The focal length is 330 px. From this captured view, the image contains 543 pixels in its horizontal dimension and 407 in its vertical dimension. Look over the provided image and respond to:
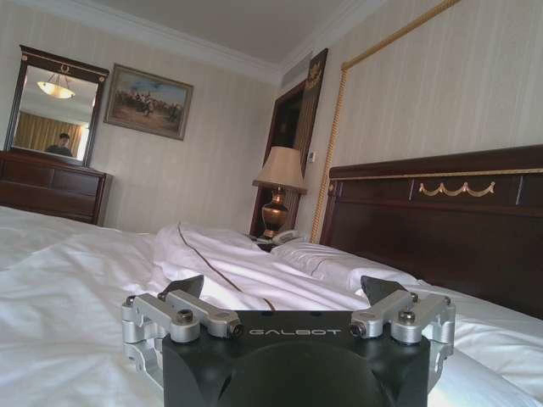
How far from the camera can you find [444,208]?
133.5cm

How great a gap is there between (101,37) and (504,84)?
3472mm

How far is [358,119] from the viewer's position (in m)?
2.14

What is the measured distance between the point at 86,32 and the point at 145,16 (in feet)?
1.94

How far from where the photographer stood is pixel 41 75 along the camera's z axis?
308.3 centimetres

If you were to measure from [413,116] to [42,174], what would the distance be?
9.355ft

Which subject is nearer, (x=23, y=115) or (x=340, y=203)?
(x=340, y=203)

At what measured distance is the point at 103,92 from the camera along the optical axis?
3.31 m

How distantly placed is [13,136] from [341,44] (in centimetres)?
302.7

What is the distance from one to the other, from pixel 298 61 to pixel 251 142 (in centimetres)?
100.4

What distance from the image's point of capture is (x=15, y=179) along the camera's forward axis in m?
2.71

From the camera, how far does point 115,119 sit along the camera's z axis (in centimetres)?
334.9

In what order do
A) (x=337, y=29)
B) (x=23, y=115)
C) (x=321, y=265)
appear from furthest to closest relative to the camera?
(x=23, y=115) → (x=337, y=29) → (x=321, y=265)

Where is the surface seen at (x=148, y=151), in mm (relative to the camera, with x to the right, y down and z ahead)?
(-1238, -579, 3479)

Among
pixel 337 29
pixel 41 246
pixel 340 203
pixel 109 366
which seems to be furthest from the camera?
pixel 337 29

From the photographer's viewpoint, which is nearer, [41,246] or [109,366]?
[109,366]

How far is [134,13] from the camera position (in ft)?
10.64

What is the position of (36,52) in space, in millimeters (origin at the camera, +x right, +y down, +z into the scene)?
(-2130, -1428, 3040)

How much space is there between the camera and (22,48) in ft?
9.83

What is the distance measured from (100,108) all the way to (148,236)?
91.90 inches

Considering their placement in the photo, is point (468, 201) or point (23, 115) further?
point (23, 115)

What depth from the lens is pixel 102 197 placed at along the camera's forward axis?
2.94 metres

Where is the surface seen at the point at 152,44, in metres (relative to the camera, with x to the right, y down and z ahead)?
(-1.189, -1.685, 3.424)
